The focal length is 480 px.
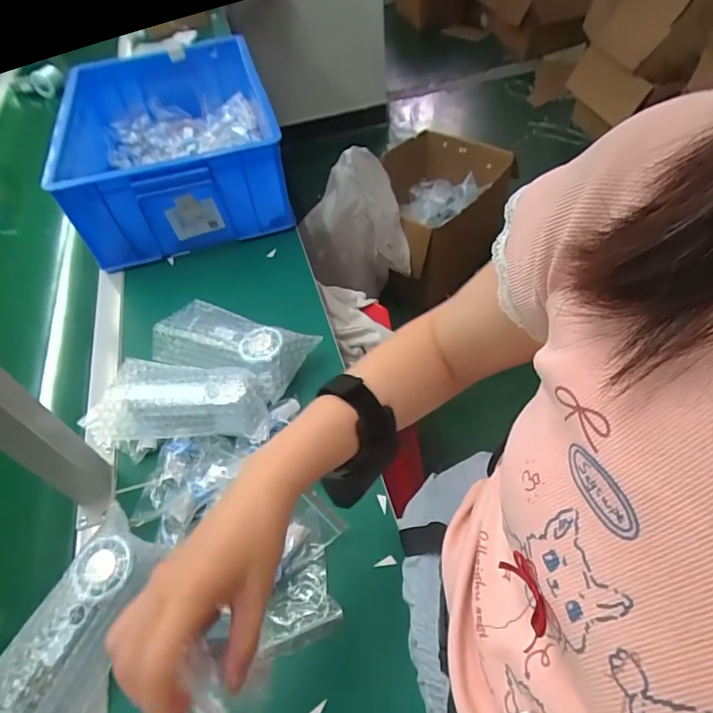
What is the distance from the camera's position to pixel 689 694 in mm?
151

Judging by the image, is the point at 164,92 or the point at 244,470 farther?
the point at 164,92

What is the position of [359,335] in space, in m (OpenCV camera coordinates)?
(0.005, -0.038, 0.836)

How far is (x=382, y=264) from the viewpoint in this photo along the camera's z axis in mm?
1446

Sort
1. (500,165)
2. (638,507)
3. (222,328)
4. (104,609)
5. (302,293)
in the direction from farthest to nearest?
(500,165)
(302,293)
(222,328)
(104,609)
(638,507)

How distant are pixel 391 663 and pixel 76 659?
0.900ft

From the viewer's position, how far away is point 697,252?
14.8cm

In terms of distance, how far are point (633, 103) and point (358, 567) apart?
233.3 cm

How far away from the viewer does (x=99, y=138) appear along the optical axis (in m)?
0.89

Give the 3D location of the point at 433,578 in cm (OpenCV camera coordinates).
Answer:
(6.0, 17.2, 37.1)

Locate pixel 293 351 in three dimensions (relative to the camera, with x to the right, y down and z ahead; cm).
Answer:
(-7.9, -0.7, 60.3)

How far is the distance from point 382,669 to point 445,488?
7.11 inches

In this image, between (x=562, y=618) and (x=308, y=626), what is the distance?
0.32m

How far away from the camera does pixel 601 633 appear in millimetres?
176

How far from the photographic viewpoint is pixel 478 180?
1.79 metres

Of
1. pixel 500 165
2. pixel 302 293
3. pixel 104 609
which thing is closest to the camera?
pixel 104 609

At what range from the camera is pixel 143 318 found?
2.686ft

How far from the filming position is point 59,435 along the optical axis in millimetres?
473

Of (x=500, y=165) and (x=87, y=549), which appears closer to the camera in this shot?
(x=87, y=549)

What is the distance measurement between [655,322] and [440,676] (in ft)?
1.00

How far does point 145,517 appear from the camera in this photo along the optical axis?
518 millimetres

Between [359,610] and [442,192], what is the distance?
63.88 inches

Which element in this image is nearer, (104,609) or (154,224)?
(104,609)
